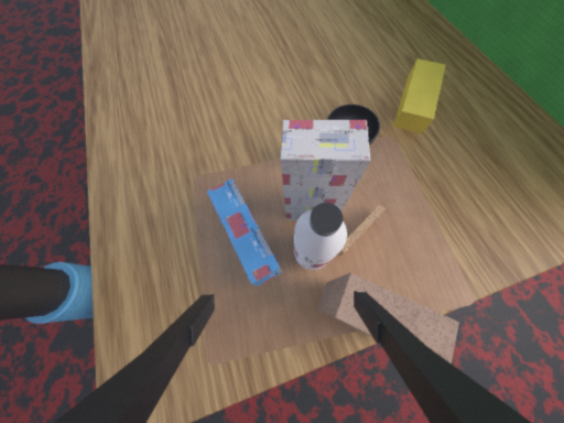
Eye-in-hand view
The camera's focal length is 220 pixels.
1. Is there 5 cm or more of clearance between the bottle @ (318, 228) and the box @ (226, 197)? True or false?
false
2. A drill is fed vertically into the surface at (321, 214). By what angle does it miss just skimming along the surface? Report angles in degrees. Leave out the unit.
90
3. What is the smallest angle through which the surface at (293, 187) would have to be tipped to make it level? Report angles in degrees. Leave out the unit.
90
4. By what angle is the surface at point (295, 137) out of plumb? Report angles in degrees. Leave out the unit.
90
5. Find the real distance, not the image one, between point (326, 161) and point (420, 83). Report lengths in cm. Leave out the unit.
37
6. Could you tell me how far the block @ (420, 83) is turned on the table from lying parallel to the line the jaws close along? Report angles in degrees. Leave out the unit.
67
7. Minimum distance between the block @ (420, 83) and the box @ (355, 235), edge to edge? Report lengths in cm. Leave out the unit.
19
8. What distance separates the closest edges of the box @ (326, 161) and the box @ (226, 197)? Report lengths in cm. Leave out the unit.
5
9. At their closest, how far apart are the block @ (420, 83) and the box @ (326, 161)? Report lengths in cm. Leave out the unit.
20
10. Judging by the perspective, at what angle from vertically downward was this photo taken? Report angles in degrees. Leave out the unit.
21
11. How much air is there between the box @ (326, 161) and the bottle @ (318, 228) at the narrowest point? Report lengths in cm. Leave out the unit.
2
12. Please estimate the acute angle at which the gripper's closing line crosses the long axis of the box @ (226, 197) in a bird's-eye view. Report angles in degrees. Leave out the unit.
62
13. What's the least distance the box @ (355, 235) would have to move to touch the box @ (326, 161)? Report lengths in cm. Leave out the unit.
3
